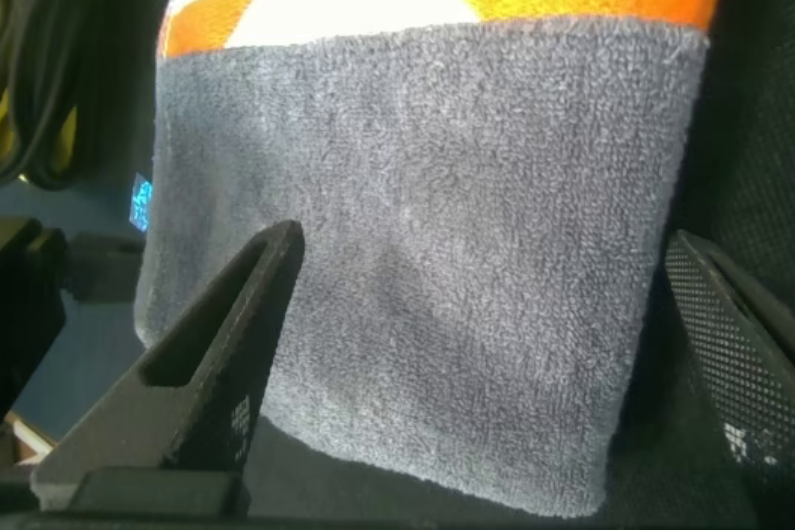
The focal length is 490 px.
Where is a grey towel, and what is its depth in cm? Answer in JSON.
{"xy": [463, 147], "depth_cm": 12.4}
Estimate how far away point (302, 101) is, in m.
0.15
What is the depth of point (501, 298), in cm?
12.8
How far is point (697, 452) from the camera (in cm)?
15.0
